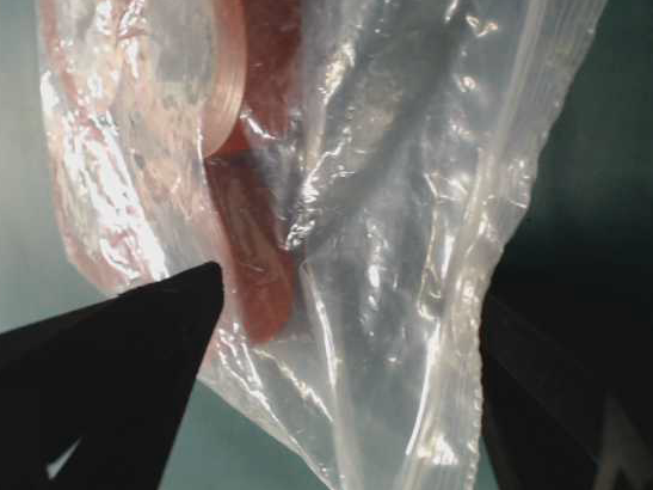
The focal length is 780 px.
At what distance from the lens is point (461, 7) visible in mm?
154

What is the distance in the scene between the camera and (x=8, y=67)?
1.057 ft

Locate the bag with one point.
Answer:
(405, 197)

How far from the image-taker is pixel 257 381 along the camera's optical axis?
194 millimetres

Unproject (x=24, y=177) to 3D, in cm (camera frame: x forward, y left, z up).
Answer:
(33.5, 12.9, 2.9)

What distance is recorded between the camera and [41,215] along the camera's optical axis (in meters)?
0.33

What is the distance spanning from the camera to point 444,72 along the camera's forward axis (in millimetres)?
158

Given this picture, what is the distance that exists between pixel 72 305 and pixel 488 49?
22.7 centimetres

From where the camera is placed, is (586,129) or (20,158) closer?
(586,129)

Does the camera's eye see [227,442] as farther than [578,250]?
Yes

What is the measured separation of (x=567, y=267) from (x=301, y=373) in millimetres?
81

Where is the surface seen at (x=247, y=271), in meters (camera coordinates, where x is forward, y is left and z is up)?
(0.187, 0.019, -0.006)

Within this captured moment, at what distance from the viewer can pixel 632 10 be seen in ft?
0.36

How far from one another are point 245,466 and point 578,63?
0.521ft

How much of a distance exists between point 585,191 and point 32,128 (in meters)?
0.25

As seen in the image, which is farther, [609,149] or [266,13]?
[266,13]

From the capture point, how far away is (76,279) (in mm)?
311

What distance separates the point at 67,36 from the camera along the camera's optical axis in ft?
0.76
